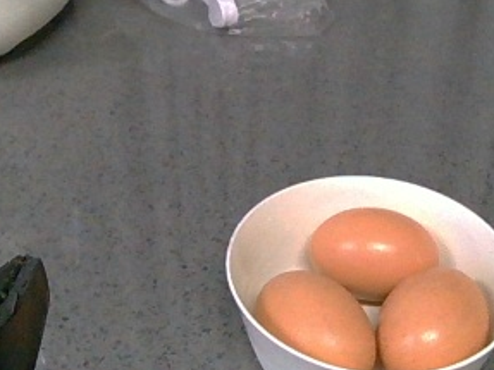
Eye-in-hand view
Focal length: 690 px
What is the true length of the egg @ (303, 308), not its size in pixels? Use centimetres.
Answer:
5.0 cm
